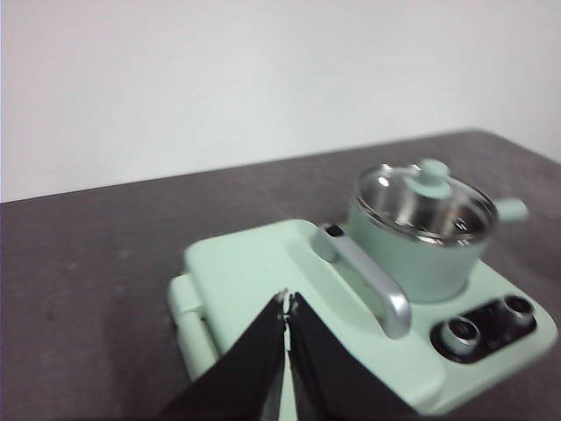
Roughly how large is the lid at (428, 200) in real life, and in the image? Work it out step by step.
Physical size ≈ 15.4 cm
Endpoints: (362, 174), (492, 225)
Size in pixels = √((492 - 362)² + (225 - 174)²) = 140 px
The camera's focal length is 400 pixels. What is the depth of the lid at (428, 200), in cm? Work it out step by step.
Depth = focal length × physical size / size in pixels = 400 × 15.4 / 140 = 44.0 cm
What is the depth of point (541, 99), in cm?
116.3
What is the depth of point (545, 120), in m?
1.234
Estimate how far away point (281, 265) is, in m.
0.428
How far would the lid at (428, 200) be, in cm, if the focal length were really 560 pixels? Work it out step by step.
Depth = focal length × physical size / size in pixels = 560 × 15.4 / 140 = 61.6 cm
